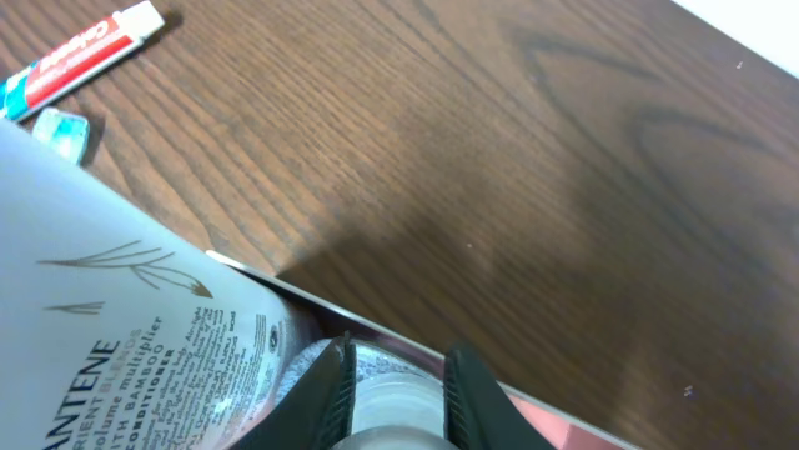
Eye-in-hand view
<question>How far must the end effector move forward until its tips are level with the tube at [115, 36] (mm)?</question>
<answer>Around 205 millimeters to go.</answer>
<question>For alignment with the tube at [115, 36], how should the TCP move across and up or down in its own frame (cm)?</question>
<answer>The gripper should go 17.8 centimeters left and 7.3 centimeters up.</answer>
